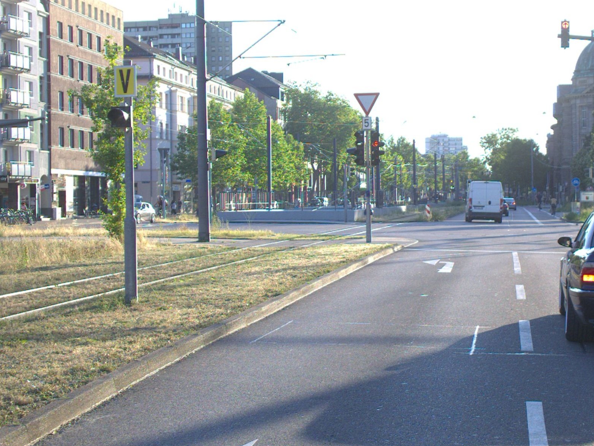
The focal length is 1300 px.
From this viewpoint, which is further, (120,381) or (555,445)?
(120,381)

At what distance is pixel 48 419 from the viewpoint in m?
8.07

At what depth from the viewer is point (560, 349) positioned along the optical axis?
13.0 metres

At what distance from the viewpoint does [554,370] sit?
1141 cm

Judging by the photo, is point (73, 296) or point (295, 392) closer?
point (295, 392)

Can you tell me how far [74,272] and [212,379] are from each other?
15.2m

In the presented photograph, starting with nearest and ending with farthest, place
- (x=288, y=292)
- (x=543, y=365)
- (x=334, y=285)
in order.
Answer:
(x=543, y=365)
(x=288, y=292)
(x=334, y=285)

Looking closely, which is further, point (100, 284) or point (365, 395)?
point (100, 284)

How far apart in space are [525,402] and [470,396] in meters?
0.41

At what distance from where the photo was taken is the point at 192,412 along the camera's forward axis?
9.11 metres

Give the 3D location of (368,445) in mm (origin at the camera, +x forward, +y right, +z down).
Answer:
(7995, 440, 1357)

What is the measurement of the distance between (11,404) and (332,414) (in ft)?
7.21

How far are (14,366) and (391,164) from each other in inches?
1183

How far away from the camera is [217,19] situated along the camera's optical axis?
41.2 m

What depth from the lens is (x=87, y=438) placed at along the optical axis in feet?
26.6

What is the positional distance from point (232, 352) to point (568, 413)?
4079 millimetres

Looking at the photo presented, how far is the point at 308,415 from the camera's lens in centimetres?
894

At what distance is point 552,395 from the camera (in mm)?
10022

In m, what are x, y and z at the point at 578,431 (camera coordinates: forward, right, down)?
(8.48, 1.84, 1.35)

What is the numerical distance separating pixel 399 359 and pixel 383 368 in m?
0.69

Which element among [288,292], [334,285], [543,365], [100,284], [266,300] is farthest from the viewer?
[100,284]

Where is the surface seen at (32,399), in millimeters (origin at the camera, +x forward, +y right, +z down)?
(8998, -1828, 1212)

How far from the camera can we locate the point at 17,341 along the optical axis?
12621 millimetres
